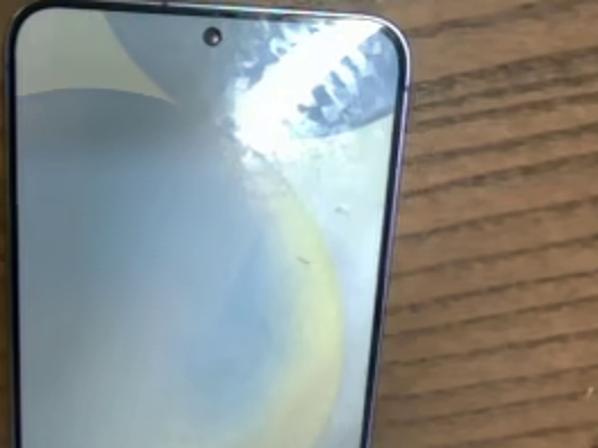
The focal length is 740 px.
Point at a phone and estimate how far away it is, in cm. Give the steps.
Pixel: (205, 117)
Edges: (14, 360), (376, 360)
Size in pixels = 376 - 14 = 362 px
Physical size ≈ 7.4 cm
Depth = focal length × physical size / size in pixels = 740 × 7.4 / 362 = 15.1 cm
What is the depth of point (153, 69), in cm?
13.6
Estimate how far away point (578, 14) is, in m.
0.149
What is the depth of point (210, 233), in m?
0.145
